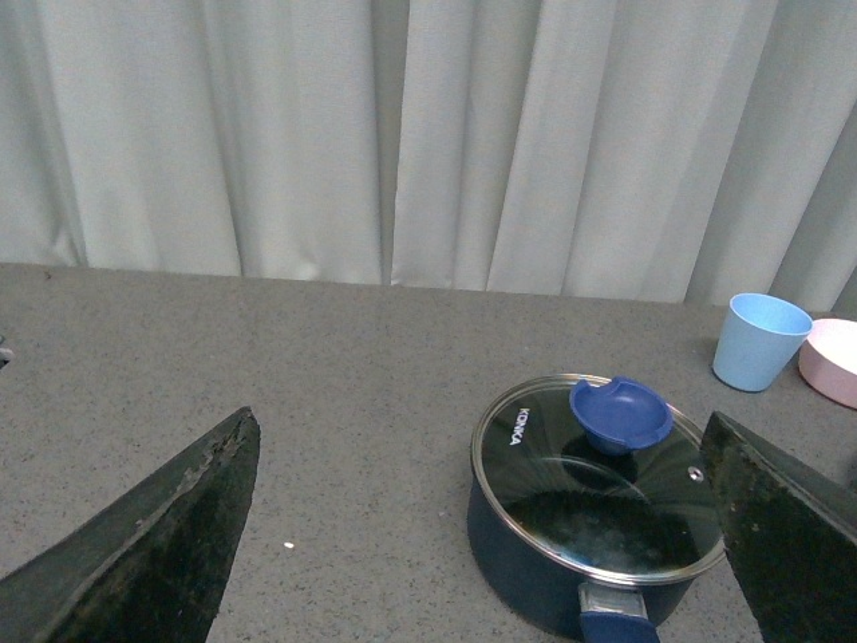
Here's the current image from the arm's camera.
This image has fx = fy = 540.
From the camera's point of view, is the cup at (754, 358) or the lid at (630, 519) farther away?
the cup
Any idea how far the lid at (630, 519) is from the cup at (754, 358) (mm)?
about 320 mm
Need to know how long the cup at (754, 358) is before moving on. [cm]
about 10.4 cm
